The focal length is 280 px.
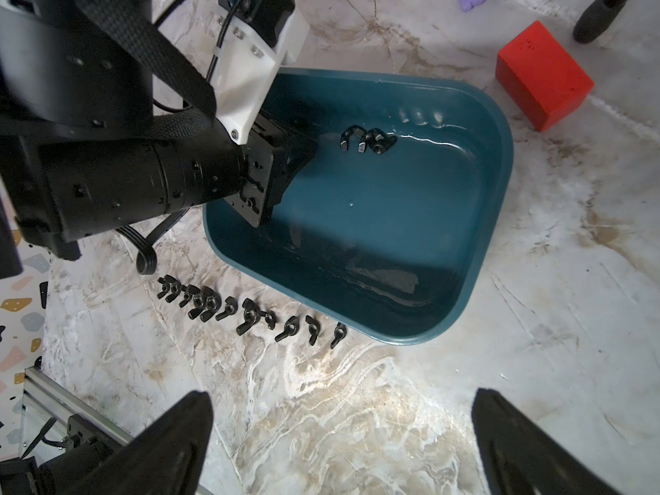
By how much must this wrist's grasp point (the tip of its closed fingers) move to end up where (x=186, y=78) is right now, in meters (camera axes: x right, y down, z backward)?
(-0.069, -0.121, -0.032)

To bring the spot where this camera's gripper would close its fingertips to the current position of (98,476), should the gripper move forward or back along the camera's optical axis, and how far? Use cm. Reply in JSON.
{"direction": "back", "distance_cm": 3.2}

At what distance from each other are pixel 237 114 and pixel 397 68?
16.1cm

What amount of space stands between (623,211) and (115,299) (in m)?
0.62

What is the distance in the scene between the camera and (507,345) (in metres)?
0.21

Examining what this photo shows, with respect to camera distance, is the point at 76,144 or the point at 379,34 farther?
the point at 379,34

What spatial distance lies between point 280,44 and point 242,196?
99 millimetres

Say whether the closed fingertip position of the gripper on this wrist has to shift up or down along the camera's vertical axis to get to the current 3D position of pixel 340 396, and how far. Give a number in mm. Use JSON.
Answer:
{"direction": "down", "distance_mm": 85}

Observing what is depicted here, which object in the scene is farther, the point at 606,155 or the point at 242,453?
the point at 242,453

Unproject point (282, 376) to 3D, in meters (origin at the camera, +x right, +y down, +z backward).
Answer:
(-0.051, 0.130, -0.304)

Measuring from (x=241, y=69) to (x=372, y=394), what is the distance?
261mm

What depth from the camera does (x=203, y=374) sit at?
1.189 ft

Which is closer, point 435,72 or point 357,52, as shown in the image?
point 435,72

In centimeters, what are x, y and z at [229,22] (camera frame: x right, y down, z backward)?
(-5.7, -11.9, -15.9)

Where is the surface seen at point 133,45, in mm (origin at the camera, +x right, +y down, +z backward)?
(-75, -71, -109)

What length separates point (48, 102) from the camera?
111mm

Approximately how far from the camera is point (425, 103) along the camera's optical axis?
19.5 cm

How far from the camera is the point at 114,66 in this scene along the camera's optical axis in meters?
0.11

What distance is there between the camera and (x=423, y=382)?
23.5cm

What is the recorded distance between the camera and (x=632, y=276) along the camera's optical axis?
0.567 feet

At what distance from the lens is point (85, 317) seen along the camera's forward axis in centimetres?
50.7

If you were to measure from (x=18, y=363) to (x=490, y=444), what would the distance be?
2.893 ft

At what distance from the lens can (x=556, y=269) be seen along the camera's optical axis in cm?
19.3

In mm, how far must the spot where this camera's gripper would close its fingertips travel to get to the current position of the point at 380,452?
203

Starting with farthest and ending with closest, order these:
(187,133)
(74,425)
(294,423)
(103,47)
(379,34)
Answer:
(74,425) > (294,423) > (379,34) > (187,133) > (103,47)

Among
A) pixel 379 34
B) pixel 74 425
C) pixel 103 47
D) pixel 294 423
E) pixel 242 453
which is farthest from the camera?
pixel 74 425

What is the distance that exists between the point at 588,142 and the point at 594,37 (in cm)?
6.6
